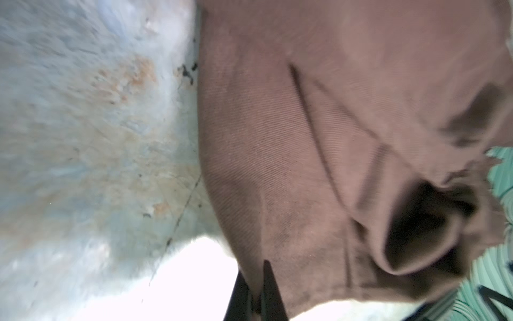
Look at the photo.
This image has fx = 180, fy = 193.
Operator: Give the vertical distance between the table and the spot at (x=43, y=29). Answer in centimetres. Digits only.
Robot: 0.0
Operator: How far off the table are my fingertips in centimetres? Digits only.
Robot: 3.0
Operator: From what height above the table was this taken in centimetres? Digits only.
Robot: 10.4
